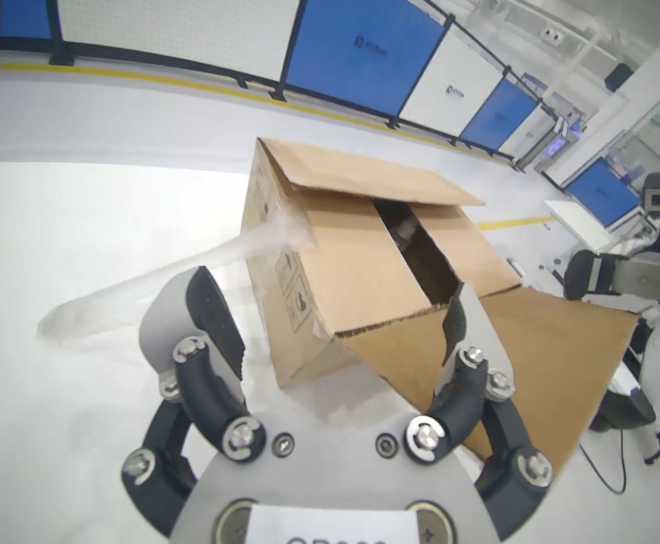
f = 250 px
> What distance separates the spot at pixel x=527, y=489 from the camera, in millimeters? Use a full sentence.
The z-distance from the camera to the spot at pixel x=527, y=489 is 60 mm.
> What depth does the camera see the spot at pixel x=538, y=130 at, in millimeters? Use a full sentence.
The distance from the camera to the spot at pixel x=538, y=130 is 4233 mm.
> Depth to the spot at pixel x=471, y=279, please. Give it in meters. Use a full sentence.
The distance from the camera to the spot at pixel x=471, y=279 is 0.279 m.
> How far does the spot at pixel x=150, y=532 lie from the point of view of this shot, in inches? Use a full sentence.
The z-distance from the camera to the spot at pixel x=150, y=532 is 7.0 in.
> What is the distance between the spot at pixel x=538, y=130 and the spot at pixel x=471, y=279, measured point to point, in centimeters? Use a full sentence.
The real-world distance between the spot at pixel x=538, y=130 and the spot at pixel x=471, y=279 is approximately 589.9 cm.
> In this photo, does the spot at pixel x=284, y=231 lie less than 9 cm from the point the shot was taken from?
nope
